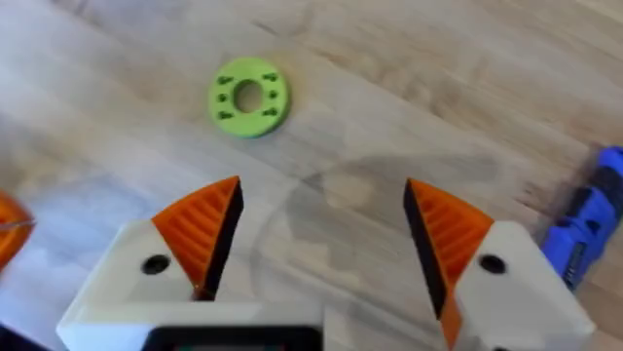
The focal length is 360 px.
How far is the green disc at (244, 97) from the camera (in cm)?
40.6
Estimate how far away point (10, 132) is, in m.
0.43
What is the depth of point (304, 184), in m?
0.41
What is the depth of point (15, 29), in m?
0.43
